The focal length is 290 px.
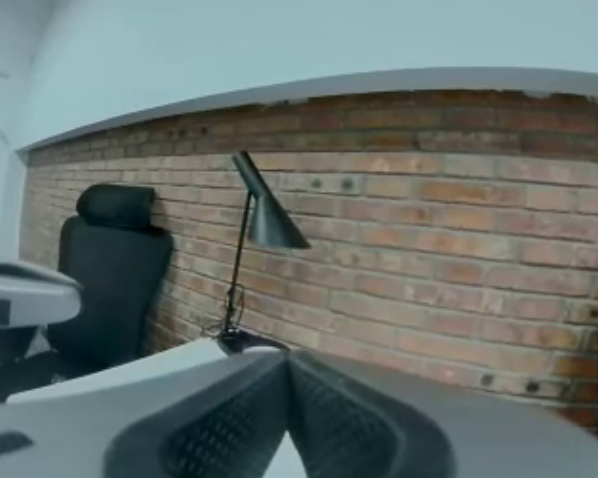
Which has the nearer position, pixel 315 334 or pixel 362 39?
pixel 362 39

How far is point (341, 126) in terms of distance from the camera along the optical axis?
2.347ft

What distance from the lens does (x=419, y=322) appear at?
0.64 m

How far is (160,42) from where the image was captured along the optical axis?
0.87m

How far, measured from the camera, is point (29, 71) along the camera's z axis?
1.94 meters

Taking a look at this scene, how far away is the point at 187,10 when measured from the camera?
2.667 ft

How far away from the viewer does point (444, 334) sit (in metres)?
0.61

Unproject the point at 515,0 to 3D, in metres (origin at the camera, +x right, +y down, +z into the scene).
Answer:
(0.457, -0.472, 0.395)

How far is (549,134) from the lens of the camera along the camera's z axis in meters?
0.50

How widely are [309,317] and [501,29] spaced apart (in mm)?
795

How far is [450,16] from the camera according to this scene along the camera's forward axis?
459 millimetres

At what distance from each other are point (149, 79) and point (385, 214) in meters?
0.95

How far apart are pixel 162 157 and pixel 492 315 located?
46.44 inches

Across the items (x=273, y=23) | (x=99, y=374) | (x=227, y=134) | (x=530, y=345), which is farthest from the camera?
(x=227, y=134)

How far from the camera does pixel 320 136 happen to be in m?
0.74

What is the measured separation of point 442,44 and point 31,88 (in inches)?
126.14

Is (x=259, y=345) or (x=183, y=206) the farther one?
(x=183, y=206)

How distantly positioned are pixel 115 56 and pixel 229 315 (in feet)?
4.21

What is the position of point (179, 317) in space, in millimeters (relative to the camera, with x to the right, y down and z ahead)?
(-421, 286, 976)

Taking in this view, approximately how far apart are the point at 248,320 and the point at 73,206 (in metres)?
1.40

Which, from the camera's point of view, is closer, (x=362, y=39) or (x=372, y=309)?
(x=362, y=39)

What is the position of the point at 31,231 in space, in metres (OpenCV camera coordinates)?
(-2.240, -0.004, 1.878)

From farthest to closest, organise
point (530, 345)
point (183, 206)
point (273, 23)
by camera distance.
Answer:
1. point (183, 206)
2. point (273, 23)
3. point (530, 345)
